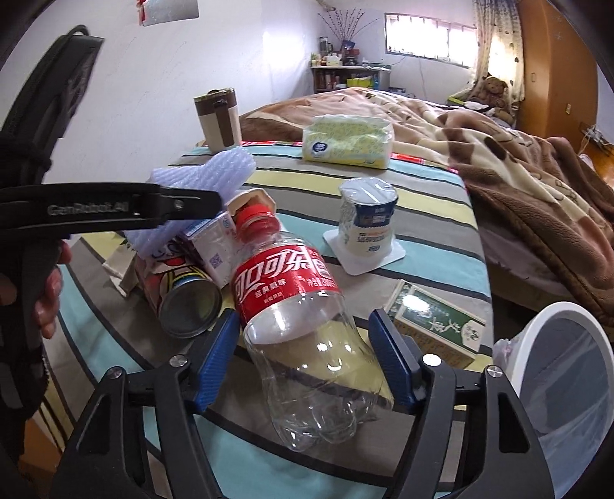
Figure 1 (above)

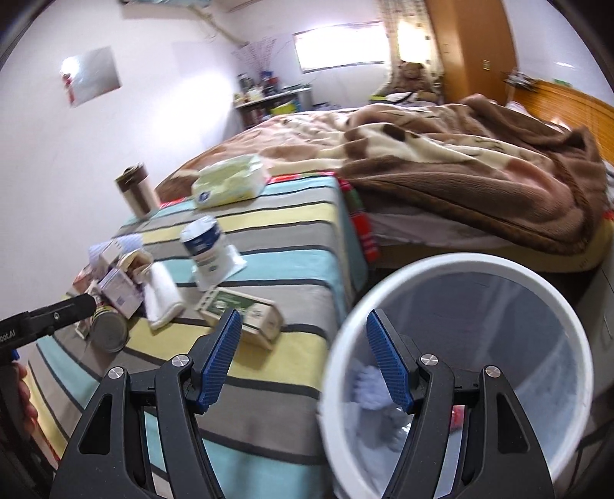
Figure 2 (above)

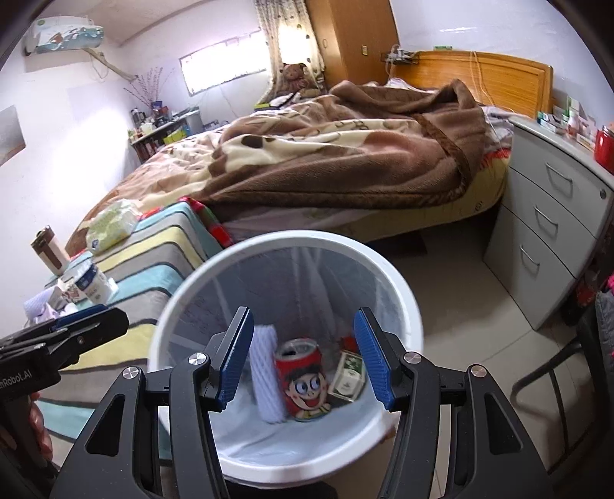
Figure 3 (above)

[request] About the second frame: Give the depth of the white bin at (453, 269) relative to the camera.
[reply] About 186 mm
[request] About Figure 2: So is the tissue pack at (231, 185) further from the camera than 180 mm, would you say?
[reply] Yep
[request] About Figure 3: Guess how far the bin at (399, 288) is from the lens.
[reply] About 174 mm
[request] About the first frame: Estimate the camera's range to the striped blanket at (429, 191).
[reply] About 274 mm
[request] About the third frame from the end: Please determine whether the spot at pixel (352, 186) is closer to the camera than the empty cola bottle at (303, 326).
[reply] Nope
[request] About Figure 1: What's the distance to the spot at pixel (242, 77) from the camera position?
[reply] About 1268 mm
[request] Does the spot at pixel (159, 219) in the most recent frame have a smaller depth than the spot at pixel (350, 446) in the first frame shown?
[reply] Nope
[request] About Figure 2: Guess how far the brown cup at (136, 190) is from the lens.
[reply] About 413 mm
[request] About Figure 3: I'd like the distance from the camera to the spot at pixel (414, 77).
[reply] About 1144 mm
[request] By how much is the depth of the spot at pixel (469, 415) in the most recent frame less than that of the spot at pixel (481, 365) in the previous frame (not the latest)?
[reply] 166 mm
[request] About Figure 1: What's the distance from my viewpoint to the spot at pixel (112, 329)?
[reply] About 160 mm
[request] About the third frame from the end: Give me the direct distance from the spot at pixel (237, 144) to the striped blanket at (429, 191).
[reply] About 363 mm
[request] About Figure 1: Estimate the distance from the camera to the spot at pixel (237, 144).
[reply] About 427 mm
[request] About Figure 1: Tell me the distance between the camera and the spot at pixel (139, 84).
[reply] About 734 mm
